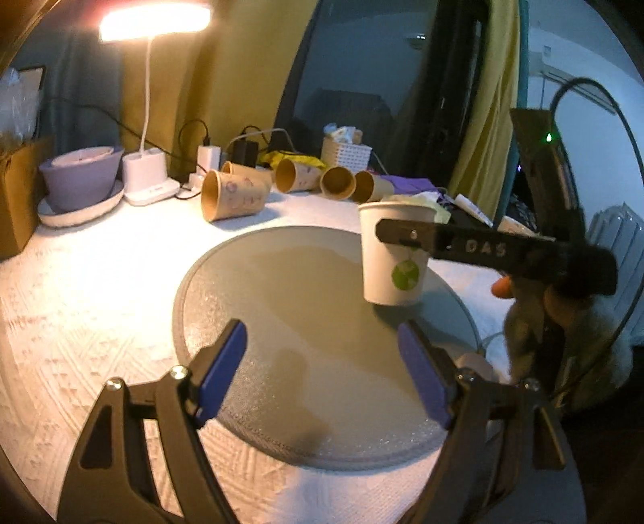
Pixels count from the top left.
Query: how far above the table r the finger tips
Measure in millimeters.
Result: The drop is 54 millimetres.
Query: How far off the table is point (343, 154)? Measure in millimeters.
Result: Its height is 91 millimetres.
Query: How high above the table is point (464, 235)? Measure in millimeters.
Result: Its height is 118 millimetres.
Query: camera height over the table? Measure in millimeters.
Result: It's 150 millimetres up.
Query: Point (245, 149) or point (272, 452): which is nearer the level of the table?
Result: Point (272, 452) is lower.
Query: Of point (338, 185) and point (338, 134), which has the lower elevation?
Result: It's point (338, 185).
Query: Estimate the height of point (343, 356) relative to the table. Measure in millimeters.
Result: Its height is 0 millimetres.
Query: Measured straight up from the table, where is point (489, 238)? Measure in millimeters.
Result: Its height is 124 millimetres.
